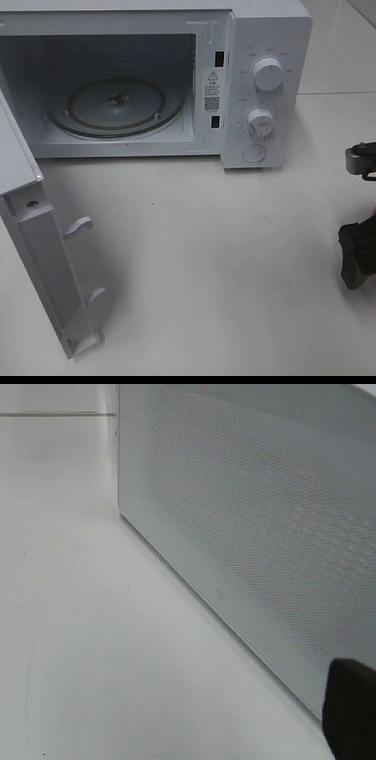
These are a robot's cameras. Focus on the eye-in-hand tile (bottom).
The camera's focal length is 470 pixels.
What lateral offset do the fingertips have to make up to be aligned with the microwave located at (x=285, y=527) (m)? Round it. 0.10 m right
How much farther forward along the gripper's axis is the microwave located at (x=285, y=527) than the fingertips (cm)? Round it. about 22 cm
